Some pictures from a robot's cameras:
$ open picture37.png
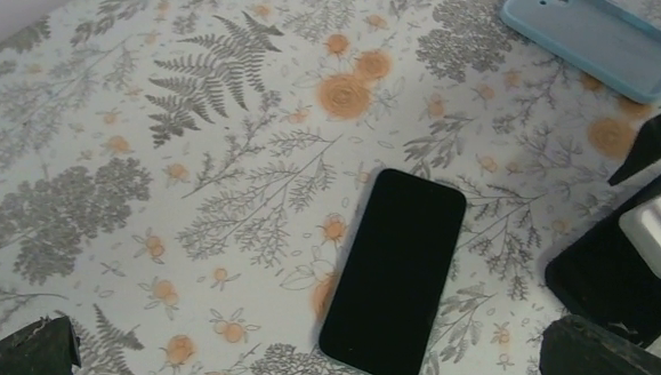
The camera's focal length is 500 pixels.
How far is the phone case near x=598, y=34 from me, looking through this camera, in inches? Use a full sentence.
As far as I can tell, the phone case near x=598, y=34 is 17.8 in from the camera.

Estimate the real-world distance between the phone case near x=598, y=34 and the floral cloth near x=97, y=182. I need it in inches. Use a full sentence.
Measured in 3D, the distance from the phone case near x=598, y=34 to the floral cloth near x=97, y=182 is 17.8 in.

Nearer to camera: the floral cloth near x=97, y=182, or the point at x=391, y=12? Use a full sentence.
Of the floral cloth near x=97, y=182 and the point at x=391, y=12, the camera is closer to the floral cloth near x=97, y=182.

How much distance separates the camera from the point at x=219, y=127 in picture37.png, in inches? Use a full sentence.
The distance from the camera to the point at x=219, y=127 in picture37.png is 15.9 in.

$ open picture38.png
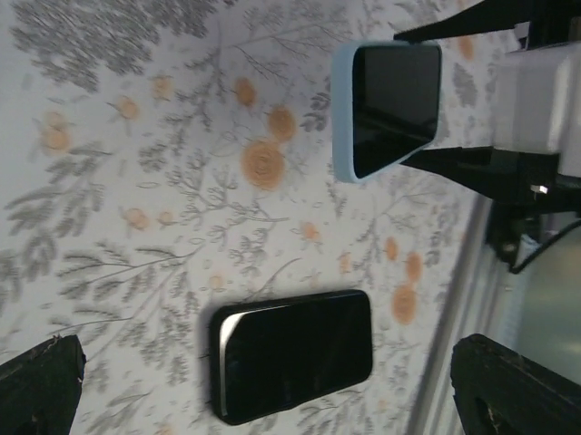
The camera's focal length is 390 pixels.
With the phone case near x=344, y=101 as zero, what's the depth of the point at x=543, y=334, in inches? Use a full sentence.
In this image, the point at x=543, y=334 is behind the phone case near x=344, y=101 by roughly 15.0 in.

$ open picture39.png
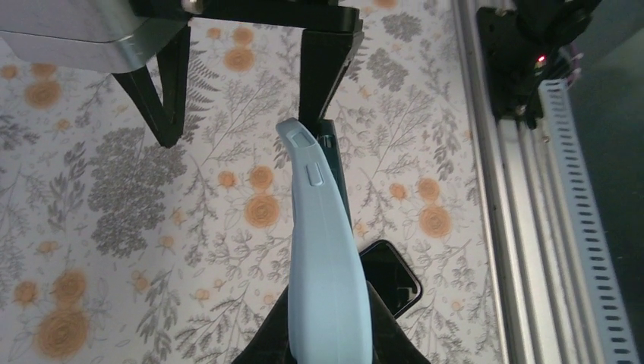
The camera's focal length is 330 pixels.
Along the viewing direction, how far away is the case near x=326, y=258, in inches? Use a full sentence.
The case near x=326, y=258 appears at a camera distance of 2.8 in.

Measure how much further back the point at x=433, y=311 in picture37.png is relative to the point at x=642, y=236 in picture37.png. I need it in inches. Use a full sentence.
From the camera, the point at x=433, y=311 in picture37.png is more distant than the point at x=642, y=236 in picture37.png by 2.7 in.

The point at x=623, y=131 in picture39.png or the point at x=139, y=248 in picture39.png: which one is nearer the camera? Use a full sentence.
Of the point at x=623, y=131 in picture39.png and the point at x=139, y=248 in picture39.png, the camera is closer to the point at x=139, y=248 in picture39.png.

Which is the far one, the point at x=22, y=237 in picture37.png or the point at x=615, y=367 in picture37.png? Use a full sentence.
Between the point at x=22, y=237 in picture37.png and the point at x=615, y=367 in picture37.png, the greater distance from the camera belongs to the point at x=22, y=237 in picture37.png.

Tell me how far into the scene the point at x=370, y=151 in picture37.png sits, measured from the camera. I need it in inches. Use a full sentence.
The point at x=370, y=151 in picture37.png lies at roughly 15.7 in from the camera.

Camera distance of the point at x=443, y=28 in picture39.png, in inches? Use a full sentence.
Seen from the camera, the point at x=443, y=28 in picture39.png lies at a depth of 19.8 in.

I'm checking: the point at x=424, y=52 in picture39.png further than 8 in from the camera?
yes

